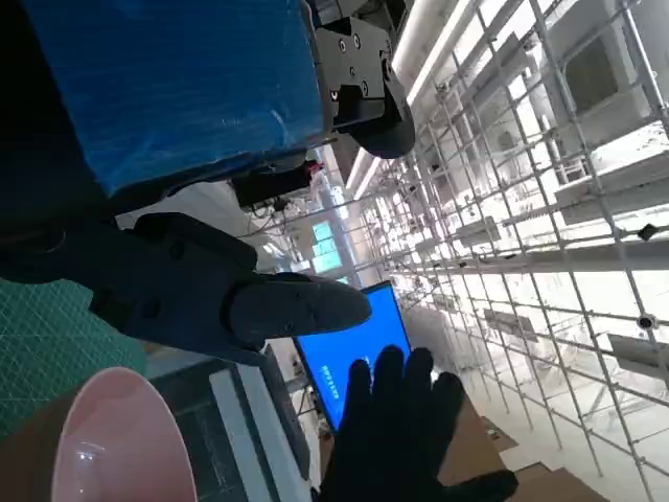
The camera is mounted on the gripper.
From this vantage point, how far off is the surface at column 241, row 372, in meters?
Around 1.103 m.
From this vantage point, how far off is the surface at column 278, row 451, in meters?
Around 1.104 m.
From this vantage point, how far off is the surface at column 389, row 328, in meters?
Around 1.352 m.
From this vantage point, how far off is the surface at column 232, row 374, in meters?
Around 1.095 m.
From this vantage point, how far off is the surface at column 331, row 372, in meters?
Around 1.329 m.
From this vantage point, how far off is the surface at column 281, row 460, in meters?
Around 1.105 m.
